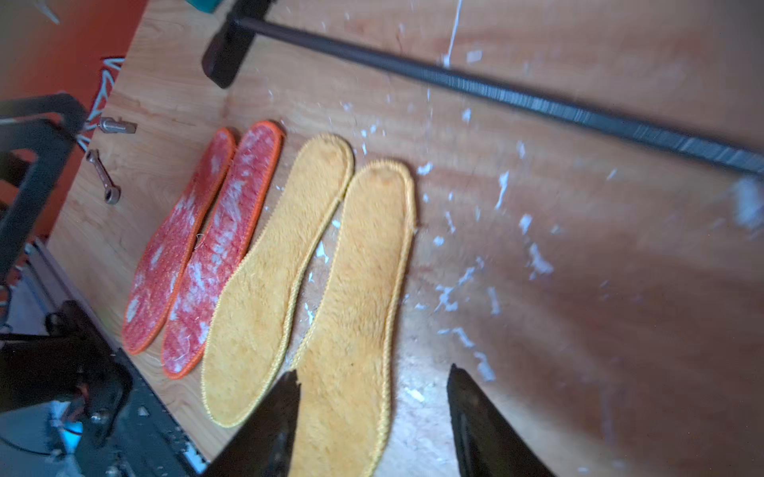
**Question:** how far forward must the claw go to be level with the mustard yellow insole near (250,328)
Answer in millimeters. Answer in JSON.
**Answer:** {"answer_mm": 102}

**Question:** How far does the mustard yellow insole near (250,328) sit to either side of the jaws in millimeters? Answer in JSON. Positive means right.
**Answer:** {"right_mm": -104}

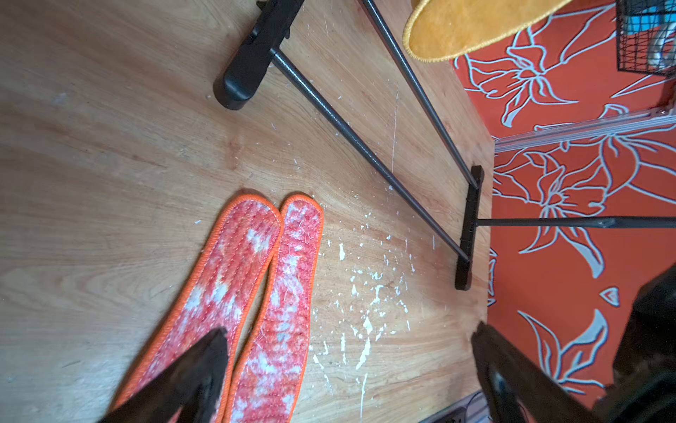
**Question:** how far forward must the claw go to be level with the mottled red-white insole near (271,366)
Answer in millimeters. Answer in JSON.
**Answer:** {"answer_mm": 75}

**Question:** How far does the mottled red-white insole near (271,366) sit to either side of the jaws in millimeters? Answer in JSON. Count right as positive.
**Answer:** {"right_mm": -68}

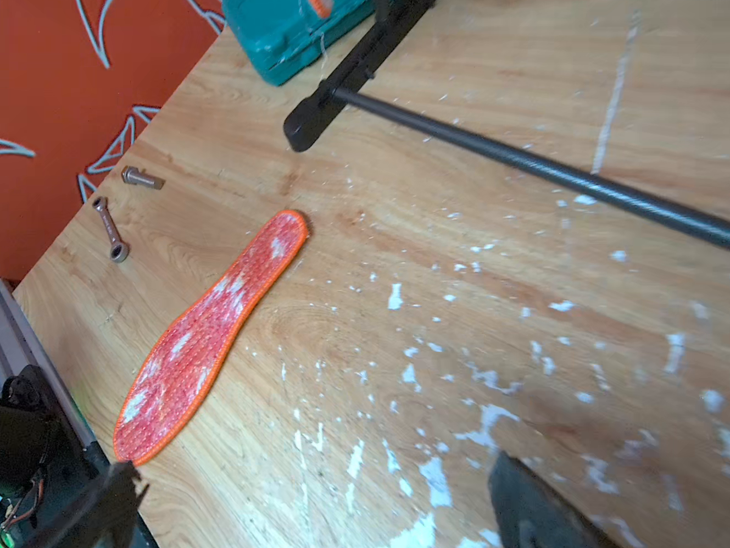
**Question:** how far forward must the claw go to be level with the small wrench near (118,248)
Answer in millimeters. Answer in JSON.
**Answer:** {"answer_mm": 338}

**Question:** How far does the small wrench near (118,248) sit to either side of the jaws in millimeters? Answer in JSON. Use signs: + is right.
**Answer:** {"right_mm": -236}

